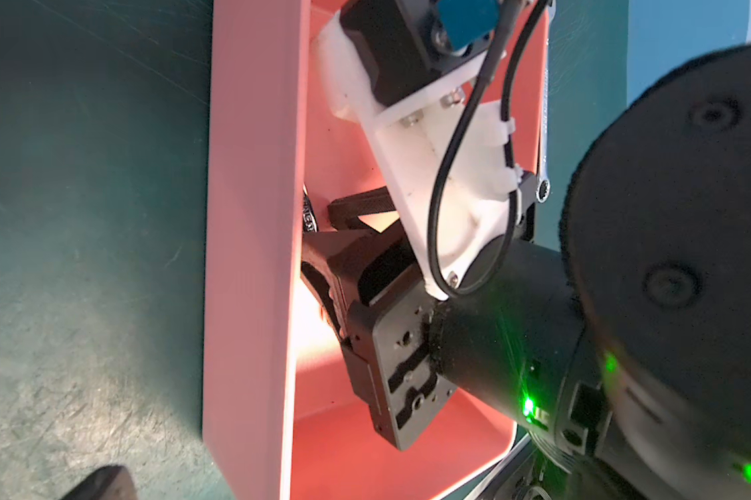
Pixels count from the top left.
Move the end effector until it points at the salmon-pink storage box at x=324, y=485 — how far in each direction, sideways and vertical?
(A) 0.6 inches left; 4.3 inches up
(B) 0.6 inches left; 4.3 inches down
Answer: (B) 0.6 inches left; 4.3 inches down
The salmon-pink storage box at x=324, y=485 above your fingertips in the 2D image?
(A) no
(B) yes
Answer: (A) no
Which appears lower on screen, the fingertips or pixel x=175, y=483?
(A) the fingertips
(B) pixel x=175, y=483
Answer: (B) pixel x=175, y=483
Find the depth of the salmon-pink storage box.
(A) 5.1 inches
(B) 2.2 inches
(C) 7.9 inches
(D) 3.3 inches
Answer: (C) 7.9 inches
